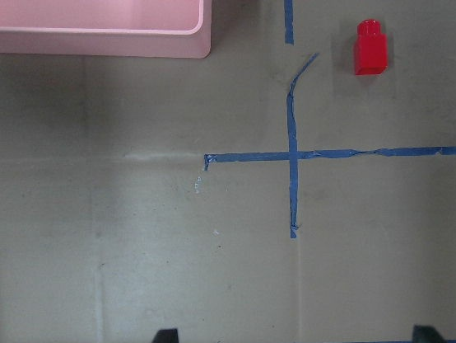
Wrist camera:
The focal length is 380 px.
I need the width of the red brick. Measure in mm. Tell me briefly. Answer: Close to 37 millimeters.
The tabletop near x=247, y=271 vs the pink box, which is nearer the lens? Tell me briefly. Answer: the pink box
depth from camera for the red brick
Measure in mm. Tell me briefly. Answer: Around 433 millimeters.
